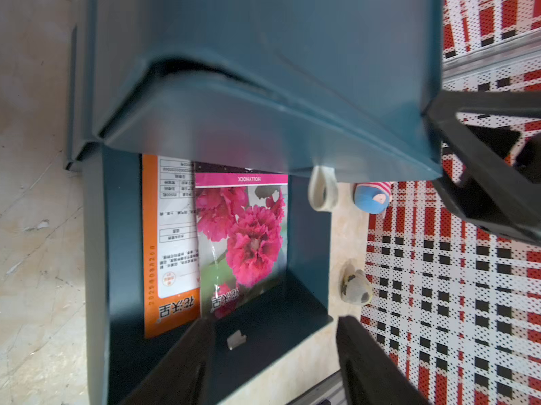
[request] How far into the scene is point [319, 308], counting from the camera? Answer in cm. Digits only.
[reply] 24.0
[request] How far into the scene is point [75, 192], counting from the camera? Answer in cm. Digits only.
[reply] 19.3
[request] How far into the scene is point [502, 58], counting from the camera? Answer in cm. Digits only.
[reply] 50.2
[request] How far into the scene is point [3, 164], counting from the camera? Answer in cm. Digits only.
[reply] 16.5
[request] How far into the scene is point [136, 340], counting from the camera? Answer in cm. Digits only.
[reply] 16.1
